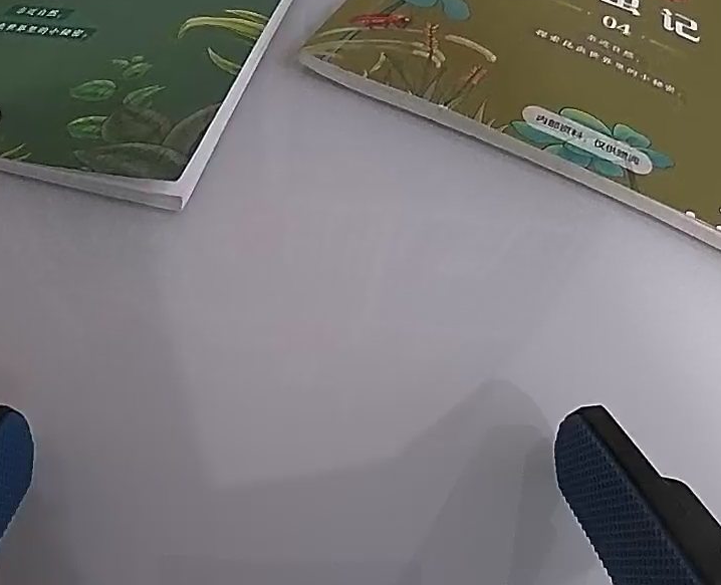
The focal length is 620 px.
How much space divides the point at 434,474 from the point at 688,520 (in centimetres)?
5.0

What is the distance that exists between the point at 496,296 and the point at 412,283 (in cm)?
1.9

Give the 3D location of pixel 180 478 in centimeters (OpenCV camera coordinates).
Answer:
(-3.2, 3.5, 10.7)

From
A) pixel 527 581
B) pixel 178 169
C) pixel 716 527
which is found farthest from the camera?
pixel 178 169

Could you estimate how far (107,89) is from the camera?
14.9cm

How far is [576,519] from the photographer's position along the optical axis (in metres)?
0.109

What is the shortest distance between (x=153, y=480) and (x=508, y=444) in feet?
0.221

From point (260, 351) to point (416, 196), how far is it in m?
0.054

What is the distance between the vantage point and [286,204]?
0.141 m

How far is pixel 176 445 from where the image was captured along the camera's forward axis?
11.0 centimetres

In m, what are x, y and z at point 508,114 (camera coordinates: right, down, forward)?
(0.040, -0.047, 0.158)

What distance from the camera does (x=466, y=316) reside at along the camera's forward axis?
130 millimetres

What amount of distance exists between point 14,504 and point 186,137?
3.56 inches

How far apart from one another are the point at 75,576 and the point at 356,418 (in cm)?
6.0

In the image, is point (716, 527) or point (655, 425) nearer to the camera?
point (716, 527)

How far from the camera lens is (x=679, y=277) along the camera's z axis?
0.462 feet

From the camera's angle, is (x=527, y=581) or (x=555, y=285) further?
(x=555, y=285)

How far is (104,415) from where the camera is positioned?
4.35 inches

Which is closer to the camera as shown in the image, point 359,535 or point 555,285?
point 359,535

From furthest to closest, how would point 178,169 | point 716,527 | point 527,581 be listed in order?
point 178,169
point 527,581
point 716,527

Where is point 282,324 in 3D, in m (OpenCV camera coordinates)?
(-0.016, 0.007, 0.125)

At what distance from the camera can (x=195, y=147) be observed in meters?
0.138

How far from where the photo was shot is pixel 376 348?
4.89 inches
